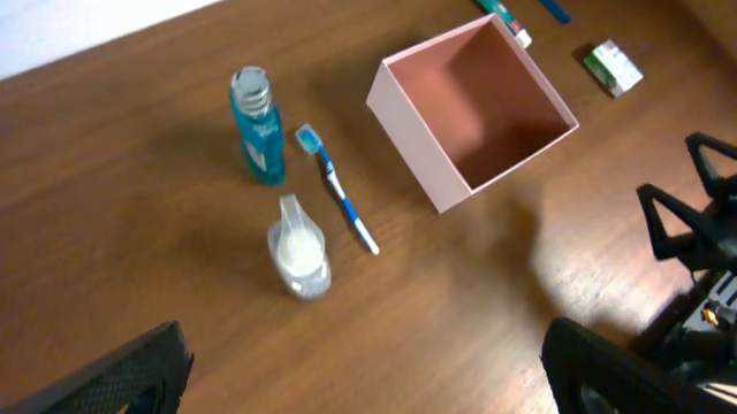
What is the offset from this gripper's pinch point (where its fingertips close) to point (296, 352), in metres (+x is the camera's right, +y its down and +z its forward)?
(-0.082, 0.130, 0.328)

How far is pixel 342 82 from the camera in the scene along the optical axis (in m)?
0.53

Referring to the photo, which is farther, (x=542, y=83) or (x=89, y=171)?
(x=542, y=83)

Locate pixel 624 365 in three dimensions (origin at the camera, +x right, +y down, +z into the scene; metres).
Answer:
(0.047, 0.029, 0.068)

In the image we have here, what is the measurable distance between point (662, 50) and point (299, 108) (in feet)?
2.24

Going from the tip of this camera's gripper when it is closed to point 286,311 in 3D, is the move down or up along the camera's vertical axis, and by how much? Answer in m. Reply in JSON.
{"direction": "down", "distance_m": 0.086}

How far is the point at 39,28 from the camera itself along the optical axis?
0.41 metres

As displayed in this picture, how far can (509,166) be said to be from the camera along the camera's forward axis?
1.800 ft

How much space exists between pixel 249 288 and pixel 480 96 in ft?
1.42

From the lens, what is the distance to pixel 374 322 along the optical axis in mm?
450

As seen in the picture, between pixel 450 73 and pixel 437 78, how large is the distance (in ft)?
0.09

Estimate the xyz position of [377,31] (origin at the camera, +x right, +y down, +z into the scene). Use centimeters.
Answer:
(1.2, -27.0, 56.9)

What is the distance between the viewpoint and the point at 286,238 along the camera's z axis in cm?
29.7

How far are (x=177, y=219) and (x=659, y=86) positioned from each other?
808 millimetres

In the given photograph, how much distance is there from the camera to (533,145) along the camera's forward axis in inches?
21.88

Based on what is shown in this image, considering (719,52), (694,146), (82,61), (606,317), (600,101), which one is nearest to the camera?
(694,146)

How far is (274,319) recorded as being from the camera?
428mm

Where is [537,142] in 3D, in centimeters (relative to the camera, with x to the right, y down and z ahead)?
(24.7, -9.7, 54.8)

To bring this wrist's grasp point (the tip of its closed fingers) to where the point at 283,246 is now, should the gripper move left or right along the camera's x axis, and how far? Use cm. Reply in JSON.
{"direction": "left", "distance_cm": 6.8}

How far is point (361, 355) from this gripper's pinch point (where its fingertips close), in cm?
36.8

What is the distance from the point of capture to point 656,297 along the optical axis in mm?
540

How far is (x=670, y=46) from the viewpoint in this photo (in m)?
0.70

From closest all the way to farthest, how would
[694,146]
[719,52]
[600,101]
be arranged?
[694,146], [600,101], [719,52]

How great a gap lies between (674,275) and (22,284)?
83.9cm

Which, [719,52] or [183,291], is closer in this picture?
[183,291]

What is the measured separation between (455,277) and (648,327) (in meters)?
0.30

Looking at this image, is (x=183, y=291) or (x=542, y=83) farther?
(x=542, y=83)
